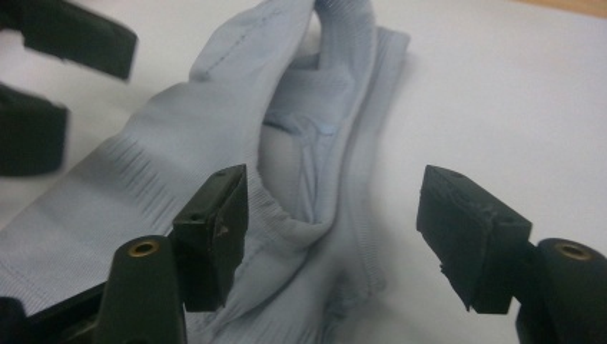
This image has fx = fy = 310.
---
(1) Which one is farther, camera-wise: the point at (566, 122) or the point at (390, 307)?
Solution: point at (566, 122)
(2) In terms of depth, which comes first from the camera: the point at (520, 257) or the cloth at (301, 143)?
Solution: point at (520, 257)
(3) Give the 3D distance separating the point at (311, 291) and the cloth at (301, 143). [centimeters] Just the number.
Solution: 9.2
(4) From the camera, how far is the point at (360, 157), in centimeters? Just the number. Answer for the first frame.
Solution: 19.9
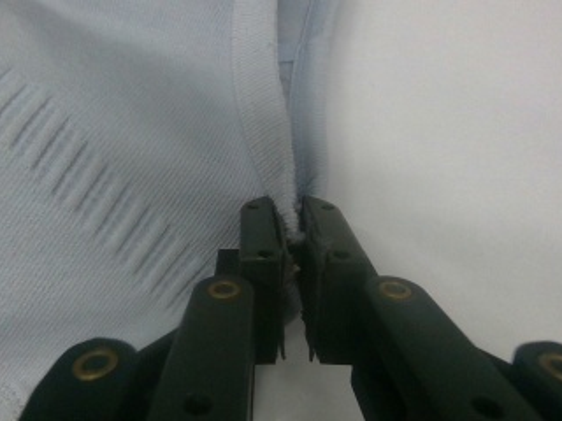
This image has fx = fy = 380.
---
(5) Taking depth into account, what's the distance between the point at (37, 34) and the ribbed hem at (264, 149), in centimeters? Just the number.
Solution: 9.5
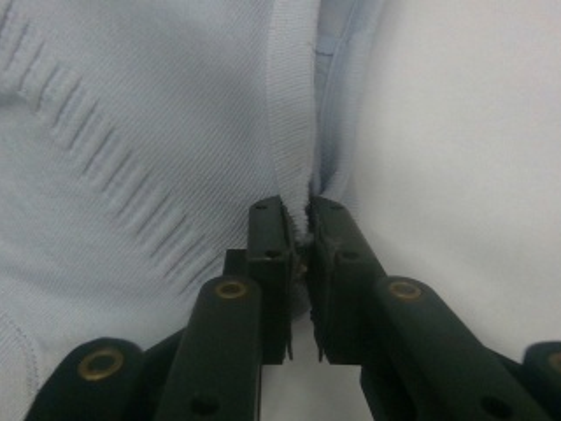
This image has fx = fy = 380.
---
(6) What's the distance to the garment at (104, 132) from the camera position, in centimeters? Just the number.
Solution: 11.9
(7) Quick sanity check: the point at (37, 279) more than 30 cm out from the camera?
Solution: no
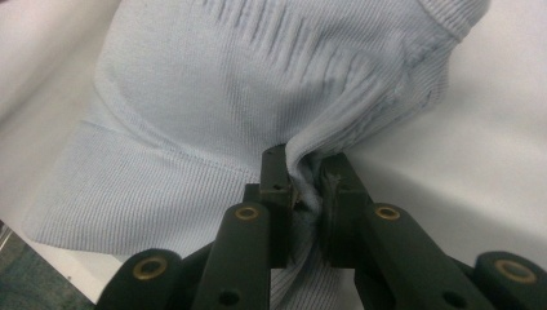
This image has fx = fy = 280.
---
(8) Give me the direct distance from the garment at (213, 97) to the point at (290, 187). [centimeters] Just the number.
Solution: 4.9
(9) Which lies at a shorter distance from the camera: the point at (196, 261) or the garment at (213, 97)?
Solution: point at (196, 261)
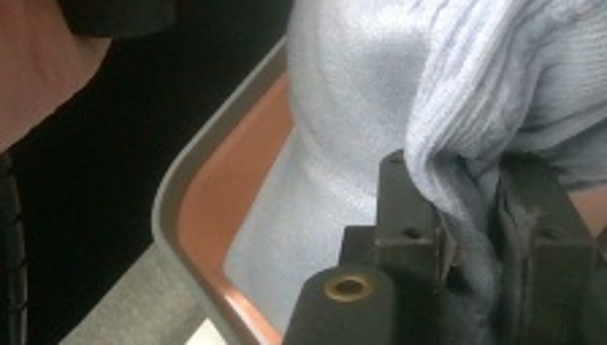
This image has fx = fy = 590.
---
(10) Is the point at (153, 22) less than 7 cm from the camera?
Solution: no
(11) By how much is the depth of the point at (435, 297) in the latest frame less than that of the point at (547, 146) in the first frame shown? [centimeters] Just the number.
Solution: 12.7
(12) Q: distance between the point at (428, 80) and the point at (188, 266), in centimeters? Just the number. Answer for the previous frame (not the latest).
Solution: 8.9
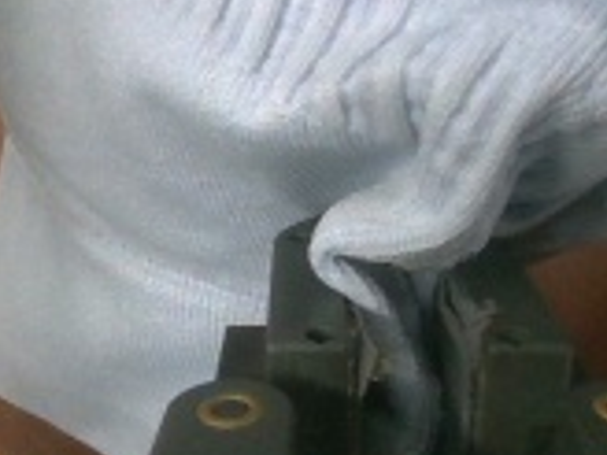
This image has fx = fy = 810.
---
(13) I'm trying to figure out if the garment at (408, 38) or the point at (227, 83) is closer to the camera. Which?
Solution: garment at (408, 38)
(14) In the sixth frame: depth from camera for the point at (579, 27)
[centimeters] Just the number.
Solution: 7.8
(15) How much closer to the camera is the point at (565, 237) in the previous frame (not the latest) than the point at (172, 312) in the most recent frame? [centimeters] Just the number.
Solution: 4.8
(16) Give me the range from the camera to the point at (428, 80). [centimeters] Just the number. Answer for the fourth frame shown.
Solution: 9.0
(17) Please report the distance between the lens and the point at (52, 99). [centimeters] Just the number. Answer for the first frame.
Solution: 24.6
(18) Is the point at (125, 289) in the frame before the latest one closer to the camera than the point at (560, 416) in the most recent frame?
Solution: no
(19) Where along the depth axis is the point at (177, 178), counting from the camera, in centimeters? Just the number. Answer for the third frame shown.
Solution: 11.9
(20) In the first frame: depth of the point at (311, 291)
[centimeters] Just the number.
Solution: 14.6
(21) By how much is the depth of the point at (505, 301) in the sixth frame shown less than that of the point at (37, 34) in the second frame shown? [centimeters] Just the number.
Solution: 4.5
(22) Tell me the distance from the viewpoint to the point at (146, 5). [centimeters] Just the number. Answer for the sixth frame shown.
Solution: 11.5
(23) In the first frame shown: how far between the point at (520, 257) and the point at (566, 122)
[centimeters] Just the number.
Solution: 20.9
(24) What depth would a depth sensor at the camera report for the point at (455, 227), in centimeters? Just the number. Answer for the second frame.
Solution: 14.7
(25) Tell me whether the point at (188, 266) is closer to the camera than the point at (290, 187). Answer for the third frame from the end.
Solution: yes
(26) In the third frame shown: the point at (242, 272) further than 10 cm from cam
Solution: no
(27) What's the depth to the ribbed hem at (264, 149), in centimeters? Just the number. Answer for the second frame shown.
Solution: 11.9
